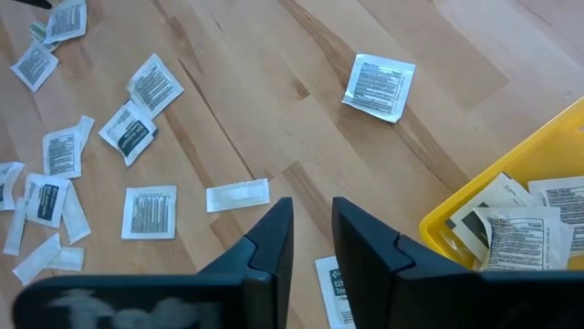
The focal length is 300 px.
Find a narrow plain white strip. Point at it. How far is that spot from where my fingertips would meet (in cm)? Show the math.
Where the fingertips would meet: at (319, 213), depth ≈ 10.9 cm
Narrow plain white strip: at (41, 256), depth ≈ 30.7 cm
Forward = object depth - fingertip depth = 30.7 - 10.9 = 19.8 cm
Right of the fingertips ≈ -27.0 cm
Down from the fingertips ≈ 7.9 cm
Total distance = √(forward² + right² + down²) = √(19.8² + (-27.0)² + 7.9²) = 34.4 cm
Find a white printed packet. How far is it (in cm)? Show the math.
Location: (149, 223)
Opposite edges: (149, 186), (149, 238)
Size in pixels = 238 - 186 = 52 px
Actual size ≈ 5.0 cm
Depth = focal length × actual size / size in pixels = 300 × 5.0 / 52 = 28.8 cm
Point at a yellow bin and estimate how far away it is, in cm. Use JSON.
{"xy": [546, 158], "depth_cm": 21.4}
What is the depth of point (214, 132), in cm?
28.8
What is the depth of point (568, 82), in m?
0.23
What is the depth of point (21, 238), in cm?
31.7
